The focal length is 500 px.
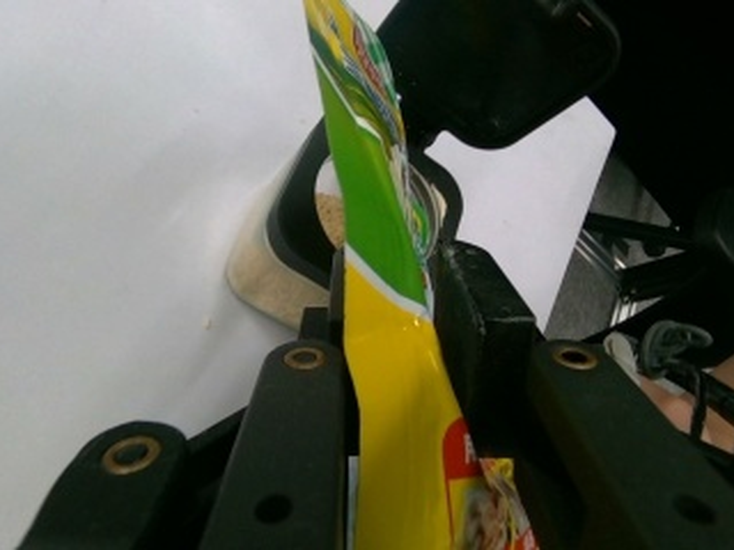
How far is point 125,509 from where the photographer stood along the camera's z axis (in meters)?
0.051

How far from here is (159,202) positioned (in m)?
0.238

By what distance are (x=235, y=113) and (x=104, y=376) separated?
5.94 inches

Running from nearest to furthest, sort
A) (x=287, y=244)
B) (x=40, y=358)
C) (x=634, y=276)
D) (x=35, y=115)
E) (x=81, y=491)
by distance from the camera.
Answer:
(x=81, y=491) < (x=287, y=244) < (x=40, y=358) < (x=35, y=115) < (x=634, y=276)

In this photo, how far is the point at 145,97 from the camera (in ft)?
0.813

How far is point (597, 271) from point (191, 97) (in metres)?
1.384

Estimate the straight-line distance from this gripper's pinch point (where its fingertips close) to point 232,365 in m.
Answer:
0.150

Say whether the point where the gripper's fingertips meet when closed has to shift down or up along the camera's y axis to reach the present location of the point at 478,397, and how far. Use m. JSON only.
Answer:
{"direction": "down", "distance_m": 0.018}

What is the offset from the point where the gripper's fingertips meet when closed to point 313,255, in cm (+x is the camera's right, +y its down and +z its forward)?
(-2.7, -0.9, 6.9)

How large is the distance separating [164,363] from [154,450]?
0.576ft

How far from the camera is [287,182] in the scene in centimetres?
18.6

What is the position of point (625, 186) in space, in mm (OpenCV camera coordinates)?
(764, -262, 1483)

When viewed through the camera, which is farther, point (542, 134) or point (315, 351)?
point (542, 134)

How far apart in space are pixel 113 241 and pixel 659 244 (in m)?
1.435

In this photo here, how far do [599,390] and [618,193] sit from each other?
1585 mm

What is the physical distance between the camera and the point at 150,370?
0.717 ft

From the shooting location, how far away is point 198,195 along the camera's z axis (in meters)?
0.249

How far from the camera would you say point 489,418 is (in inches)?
3.18

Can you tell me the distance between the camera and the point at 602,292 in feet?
4.641

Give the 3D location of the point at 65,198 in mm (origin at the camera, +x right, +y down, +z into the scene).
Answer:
(-135, -34, 219)

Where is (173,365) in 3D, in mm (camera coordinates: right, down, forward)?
(-88, 41, 224)

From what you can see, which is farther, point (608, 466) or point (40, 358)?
point (40, 358)

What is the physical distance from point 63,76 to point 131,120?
0.114 feet

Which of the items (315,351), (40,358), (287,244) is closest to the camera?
(315,351)

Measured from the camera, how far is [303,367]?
0.245 ft

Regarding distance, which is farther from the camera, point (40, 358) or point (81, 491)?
point (40, 358)

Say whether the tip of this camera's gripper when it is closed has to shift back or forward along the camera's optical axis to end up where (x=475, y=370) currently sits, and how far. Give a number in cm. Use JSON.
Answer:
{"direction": "back", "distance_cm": 3.3}
